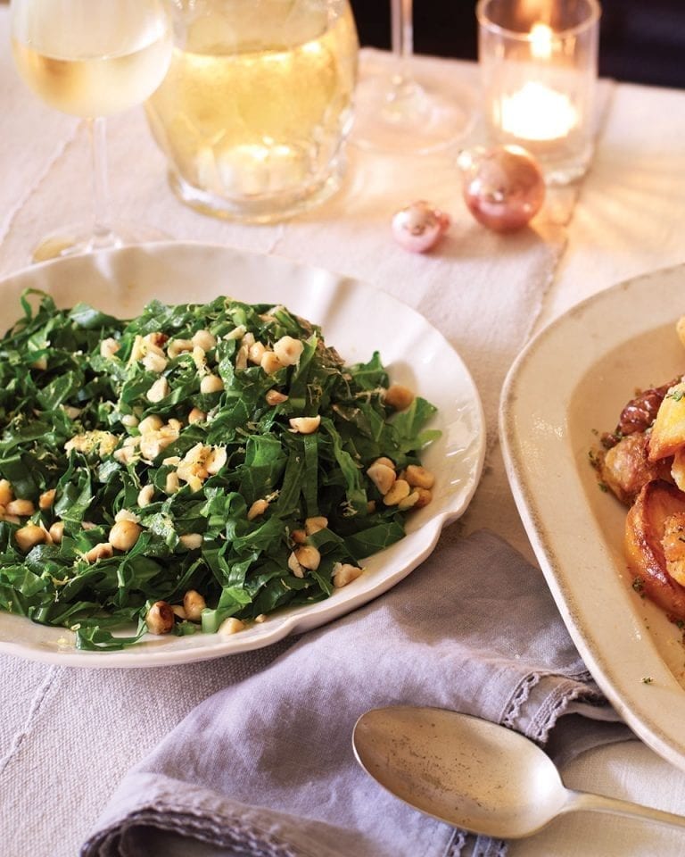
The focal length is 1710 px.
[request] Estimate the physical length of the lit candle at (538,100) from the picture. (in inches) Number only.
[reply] 2.4
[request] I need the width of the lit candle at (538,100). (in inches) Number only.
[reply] 1.4
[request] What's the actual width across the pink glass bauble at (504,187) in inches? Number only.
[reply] 1.5
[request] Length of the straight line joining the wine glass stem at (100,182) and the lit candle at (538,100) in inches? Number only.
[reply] 9.0
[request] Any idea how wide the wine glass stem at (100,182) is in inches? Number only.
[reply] 0.3
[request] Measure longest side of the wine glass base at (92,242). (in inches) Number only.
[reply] 2.6
